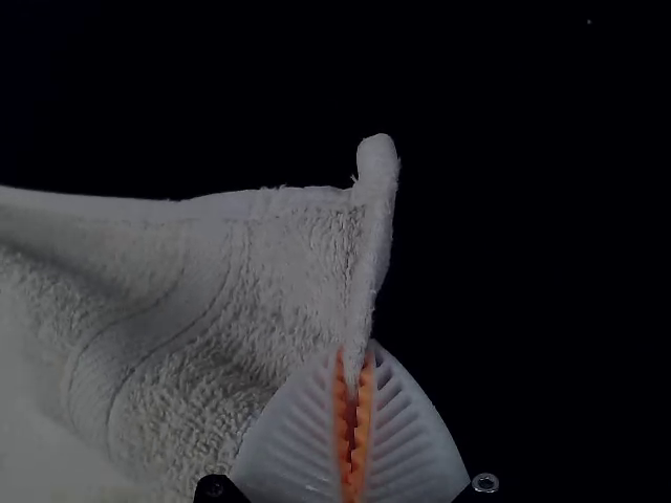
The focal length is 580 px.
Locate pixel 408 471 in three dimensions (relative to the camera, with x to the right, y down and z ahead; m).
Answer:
(0.011, 0.036, 0.093)

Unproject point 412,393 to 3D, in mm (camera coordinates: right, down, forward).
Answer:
(13, 24, 106)

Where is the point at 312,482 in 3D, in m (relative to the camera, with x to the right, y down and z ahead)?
(-0.005, 0.038, 0.093)

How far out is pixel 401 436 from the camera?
0.10 metres

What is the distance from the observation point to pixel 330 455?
0.318ft

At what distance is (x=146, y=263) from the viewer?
0.17 metres

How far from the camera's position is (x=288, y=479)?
0.307 ft

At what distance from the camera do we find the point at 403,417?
102mm

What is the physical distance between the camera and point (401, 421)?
101 millimetres

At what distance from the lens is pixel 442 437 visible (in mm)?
98

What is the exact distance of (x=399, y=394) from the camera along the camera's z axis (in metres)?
0.11

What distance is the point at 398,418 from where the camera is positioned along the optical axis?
0.10 meters

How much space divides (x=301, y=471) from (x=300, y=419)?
0.01 metres
